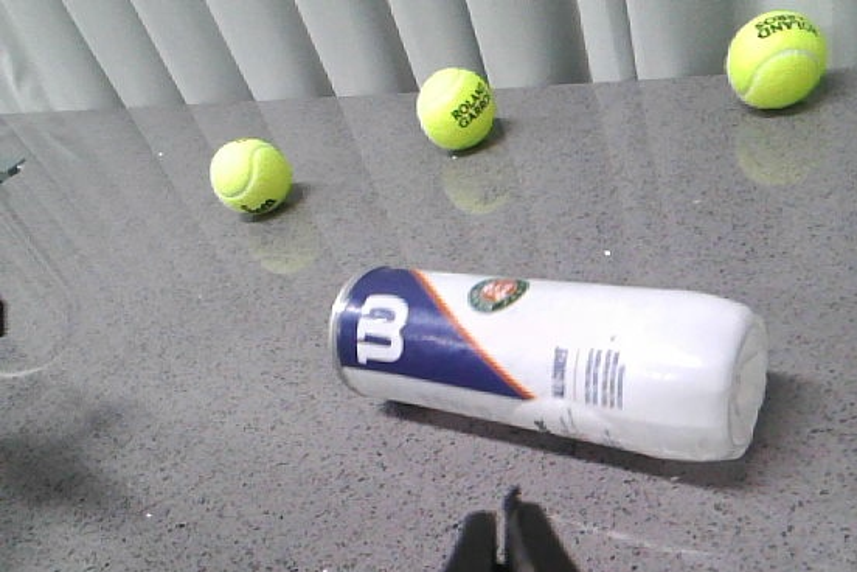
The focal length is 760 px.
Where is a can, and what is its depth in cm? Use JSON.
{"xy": [649, 372], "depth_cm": 30.3}
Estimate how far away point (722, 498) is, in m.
0.329
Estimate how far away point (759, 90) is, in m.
0.549
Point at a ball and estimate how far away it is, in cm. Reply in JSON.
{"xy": [457, 108], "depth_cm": 64.1}
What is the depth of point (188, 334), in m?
0.566
